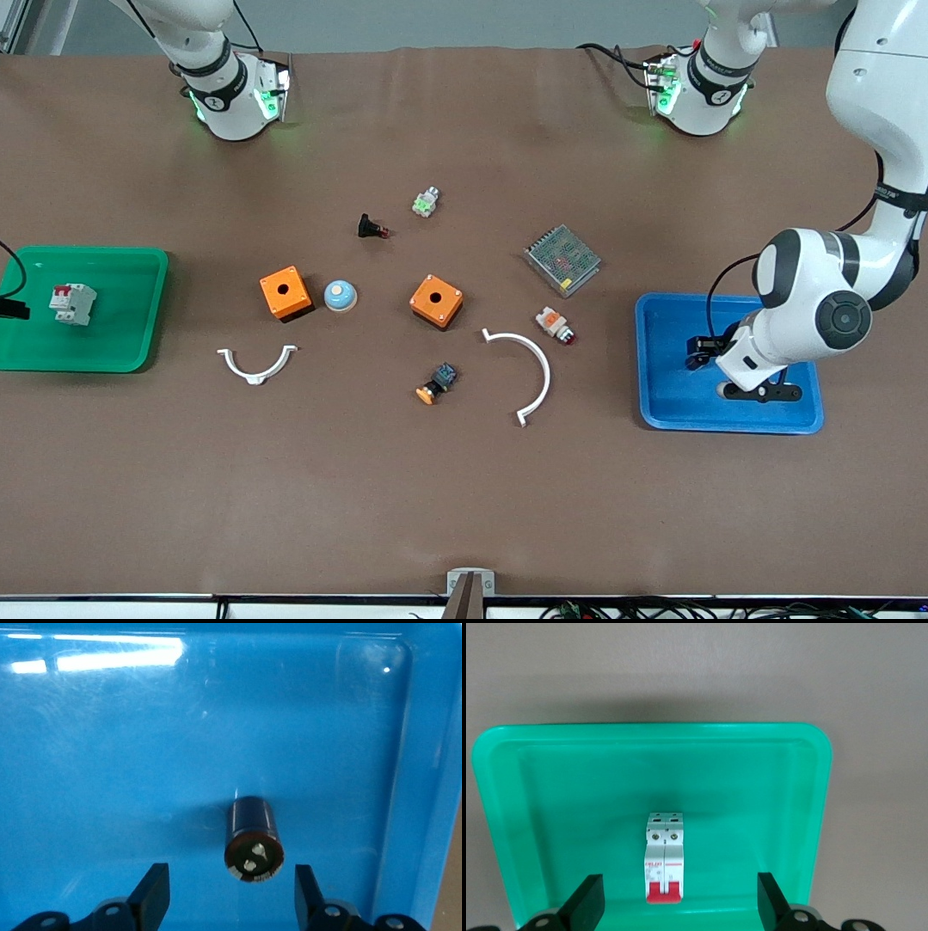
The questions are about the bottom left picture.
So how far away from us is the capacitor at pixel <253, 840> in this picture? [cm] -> 15.5 centimetres, roughly.
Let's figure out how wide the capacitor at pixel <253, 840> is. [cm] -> The capacitor at pixel <253, 840>: about 2.6 centimetres.
